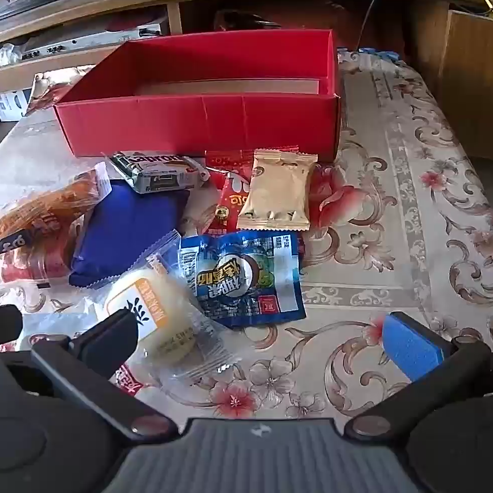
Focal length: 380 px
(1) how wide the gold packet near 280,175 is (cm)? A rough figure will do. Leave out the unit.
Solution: 4
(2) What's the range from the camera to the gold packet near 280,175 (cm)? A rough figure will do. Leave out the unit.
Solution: 28
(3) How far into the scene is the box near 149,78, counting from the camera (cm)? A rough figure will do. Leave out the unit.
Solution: 48
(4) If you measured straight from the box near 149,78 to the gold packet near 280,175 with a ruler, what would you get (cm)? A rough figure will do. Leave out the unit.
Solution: 31
